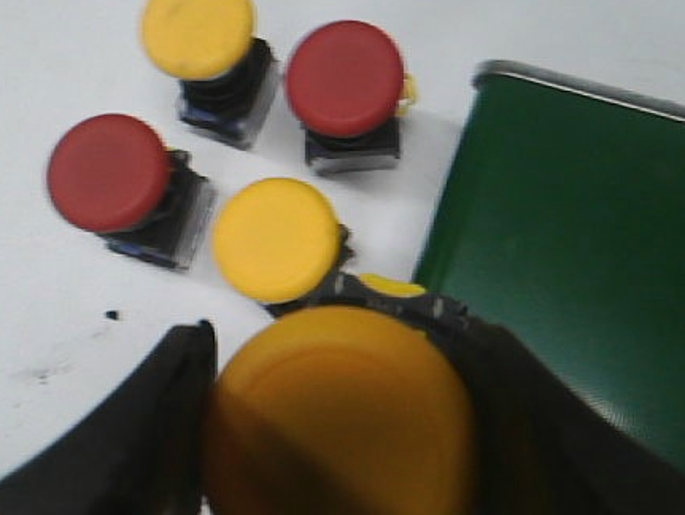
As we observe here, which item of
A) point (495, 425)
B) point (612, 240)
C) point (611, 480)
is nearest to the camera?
point (611, 480)

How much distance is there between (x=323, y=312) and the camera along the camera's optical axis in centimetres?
11.4

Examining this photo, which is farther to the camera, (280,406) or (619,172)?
(619,172)

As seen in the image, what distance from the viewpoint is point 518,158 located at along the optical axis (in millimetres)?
237

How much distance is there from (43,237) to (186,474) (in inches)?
9.31

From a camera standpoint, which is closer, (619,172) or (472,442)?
(472,442)

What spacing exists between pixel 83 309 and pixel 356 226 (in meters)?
0.113

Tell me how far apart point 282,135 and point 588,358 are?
0.153 metres

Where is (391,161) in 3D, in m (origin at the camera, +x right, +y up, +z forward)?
(0.019, 0.037, 0.297)

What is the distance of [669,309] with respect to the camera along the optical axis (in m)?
0.226

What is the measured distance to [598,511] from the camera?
0.248ft

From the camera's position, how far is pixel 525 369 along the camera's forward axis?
10.8 centimetres

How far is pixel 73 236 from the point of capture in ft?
1.038

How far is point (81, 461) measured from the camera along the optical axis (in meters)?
0.081

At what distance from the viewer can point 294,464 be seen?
0.352 ft

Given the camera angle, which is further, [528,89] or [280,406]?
[528,89]

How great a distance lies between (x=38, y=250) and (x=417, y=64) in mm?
172

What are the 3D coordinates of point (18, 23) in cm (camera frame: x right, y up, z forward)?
(-14.2, 10.3, 33.7)

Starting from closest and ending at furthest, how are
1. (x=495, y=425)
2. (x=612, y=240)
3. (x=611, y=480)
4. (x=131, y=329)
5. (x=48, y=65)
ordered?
(x=611, y=480) → (x=495, y=425) → (x=612, y=240) → (x=131, y=329) → (x=48, y=65)

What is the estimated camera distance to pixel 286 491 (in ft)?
0.351

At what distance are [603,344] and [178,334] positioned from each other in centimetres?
14.7

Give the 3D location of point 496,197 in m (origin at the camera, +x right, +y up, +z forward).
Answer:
(0.047, 0.018, 0.236)
